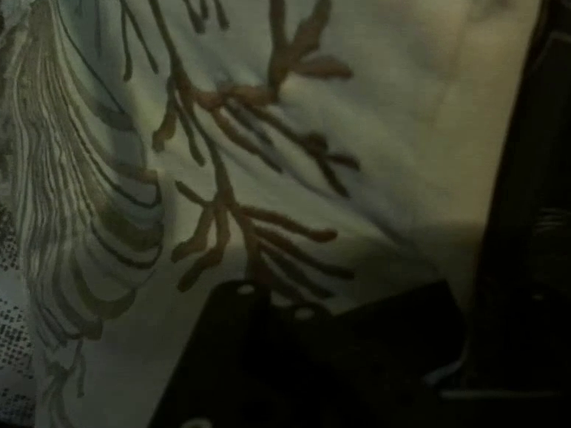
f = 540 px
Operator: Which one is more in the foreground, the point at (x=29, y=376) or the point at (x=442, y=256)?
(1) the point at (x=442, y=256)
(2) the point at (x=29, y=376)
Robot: (1)
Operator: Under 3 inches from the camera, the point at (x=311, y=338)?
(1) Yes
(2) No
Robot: (2)
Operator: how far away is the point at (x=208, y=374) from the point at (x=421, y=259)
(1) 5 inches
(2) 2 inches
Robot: (2)
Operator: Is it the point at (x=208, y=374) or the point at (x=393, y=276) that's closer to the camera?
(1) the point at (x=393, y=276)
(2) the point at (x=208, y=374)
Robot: (2)
